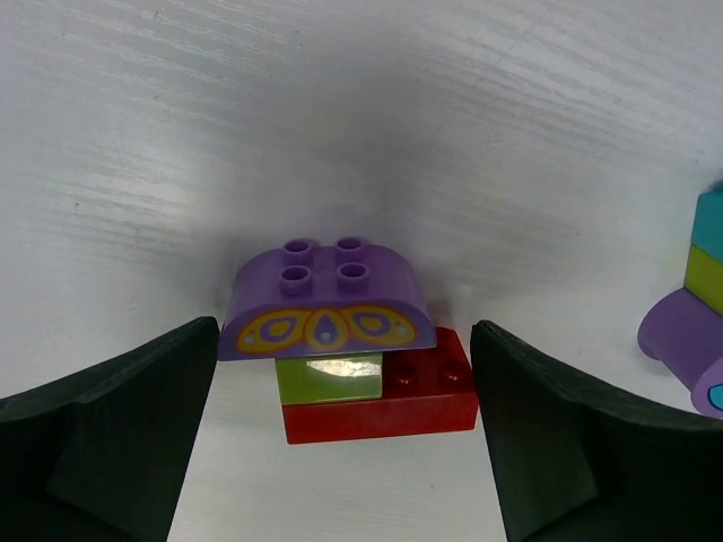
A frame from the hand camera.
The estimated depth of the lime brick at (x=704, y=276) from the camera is 6.0 inches.
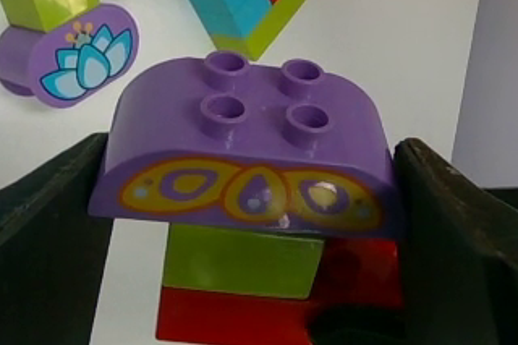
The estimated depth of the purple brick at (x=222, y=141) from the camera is 4.5 inches.
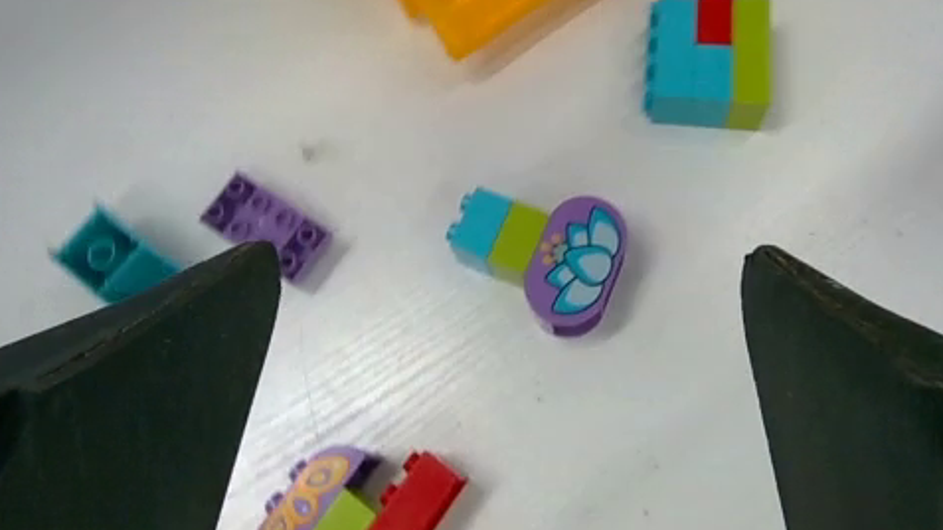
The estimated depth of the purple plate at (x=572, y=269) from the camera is 13.9 inches.
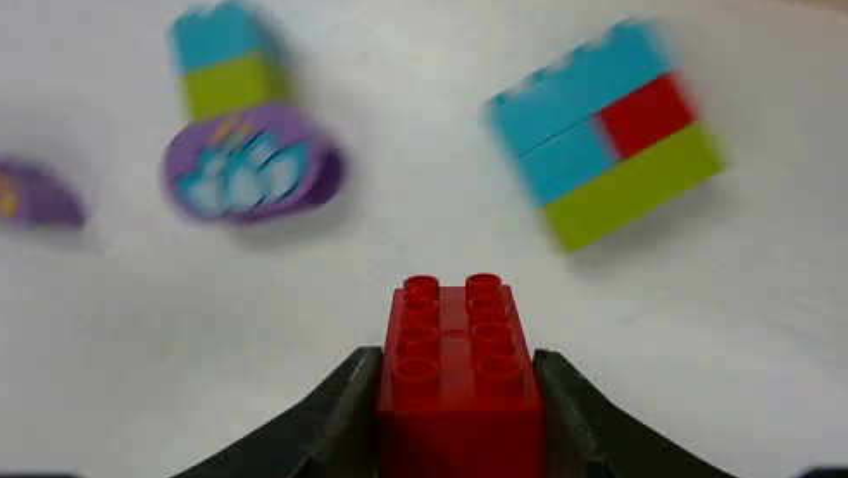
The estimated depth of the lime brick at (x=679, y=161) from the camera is 9.0 inches.
